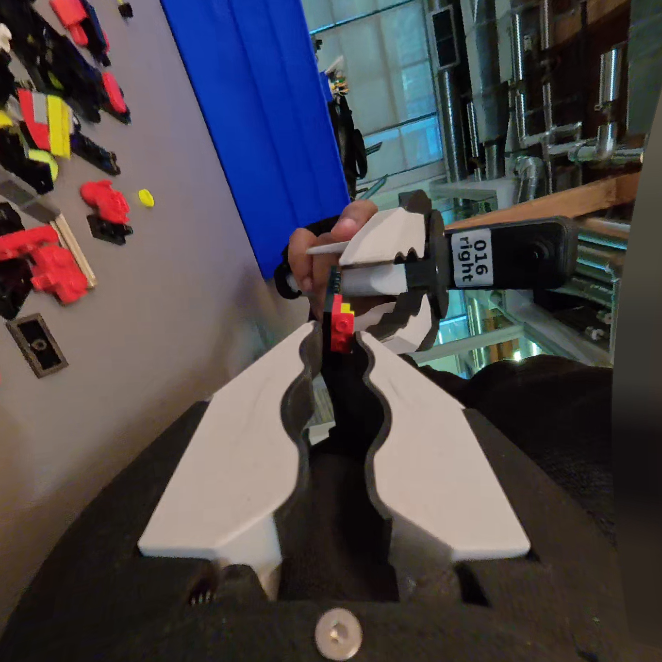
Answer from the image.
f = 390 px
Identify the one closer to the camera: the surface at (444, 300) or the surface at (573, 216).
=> surface at (444, 300)
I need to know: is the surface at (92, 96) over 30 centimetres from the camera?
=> No.
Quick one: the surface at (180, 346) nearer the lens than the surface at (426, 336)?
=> Yes.
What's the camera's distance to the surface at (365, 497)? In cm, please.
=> 30.9
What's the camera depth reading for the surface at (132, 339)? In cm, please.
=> 15.5
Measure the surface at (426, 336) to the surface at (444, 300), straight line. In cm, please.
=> 4.6
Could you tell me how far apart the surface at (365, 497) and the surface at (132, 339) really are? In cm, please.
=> 23.0
